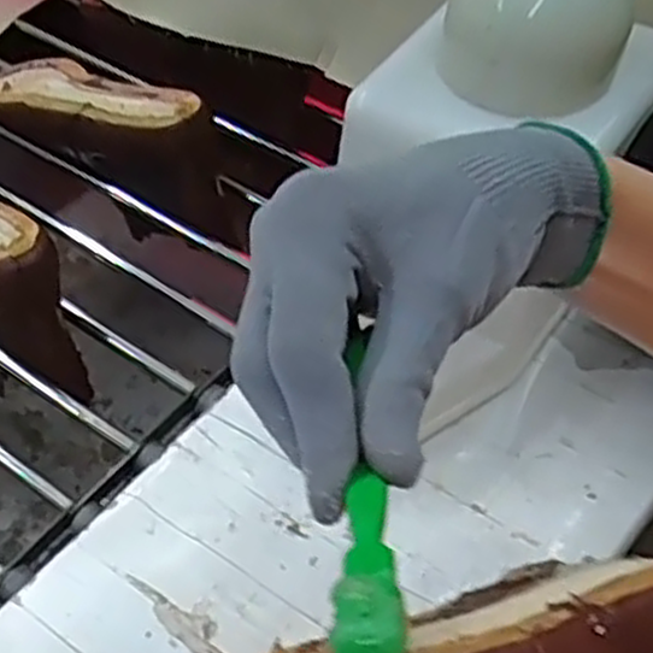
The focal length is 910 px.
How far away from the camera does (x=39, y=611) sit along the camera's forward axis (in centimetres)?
46.8

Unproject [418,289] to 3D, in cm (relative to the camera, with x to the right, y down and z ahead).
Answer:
(2.5, -1.0, 26.5)

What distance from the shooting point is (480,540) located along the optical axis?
1.718 feet

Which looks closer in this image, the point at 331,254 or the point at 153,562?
the point at 331,254

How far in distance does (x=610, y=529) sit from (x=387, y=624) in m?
0.384

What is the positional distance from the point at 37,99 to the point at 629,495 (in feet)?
1.665

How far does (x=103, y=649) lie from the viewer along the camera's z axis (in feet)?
1.510

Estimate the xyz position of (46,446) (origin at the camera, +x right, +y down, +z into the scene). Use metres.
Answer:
(-0.244, 0.104, 0.763)

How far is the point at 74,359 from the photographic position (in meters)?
0.641

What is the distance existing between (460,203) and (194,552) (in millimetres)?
301

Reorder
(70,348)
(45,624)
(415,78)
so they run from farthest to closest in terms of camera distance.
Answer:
(70,348)
(415,78)
(45,624)

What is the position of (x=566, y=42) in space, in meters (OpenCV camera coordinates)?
(0.114, -0.137, 0.489)

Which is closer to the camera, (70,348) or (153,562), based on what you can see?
(153,562)

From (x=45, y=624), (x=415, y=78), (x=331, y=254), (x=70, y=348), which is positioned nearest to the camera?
(x=331, y=254)

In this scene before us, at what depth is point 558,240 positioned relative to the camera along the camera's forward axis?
310 mm

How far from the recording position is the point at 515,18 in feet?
1.597

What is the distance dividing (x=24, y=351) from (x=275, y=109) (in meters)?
0.310

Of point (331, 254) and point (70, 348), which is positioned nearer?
point (331, 254)

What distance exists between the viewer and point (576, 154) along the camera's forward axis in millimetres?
308

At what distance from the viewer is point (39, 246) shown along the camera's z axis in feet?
1.909

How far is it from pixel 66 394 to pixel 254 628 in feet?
0.733

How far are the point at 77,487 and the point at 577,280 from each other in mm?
537

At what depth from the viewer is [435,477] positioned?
1.796 feet
